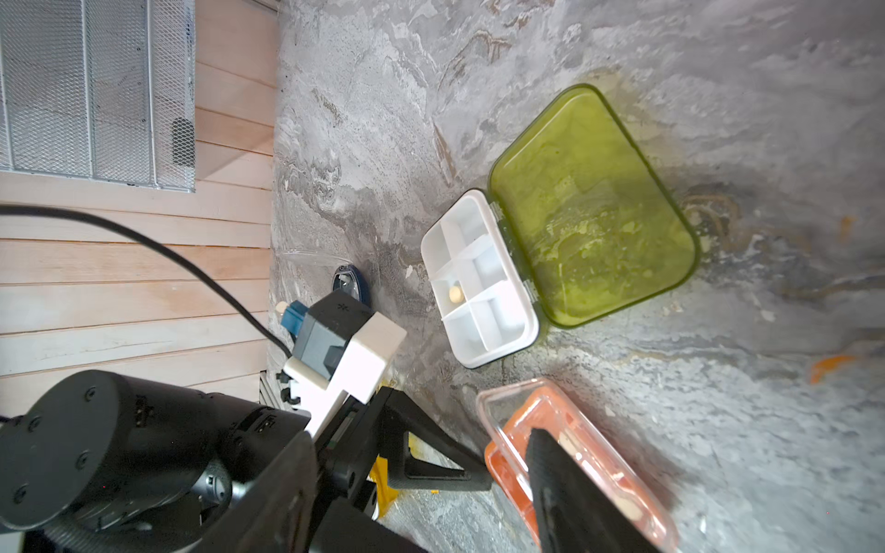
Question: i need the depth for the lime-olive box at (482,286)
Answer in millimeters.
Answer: Approx. 186 mm.

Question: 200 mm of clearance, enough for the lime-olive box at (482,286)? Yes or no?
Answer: Yes.

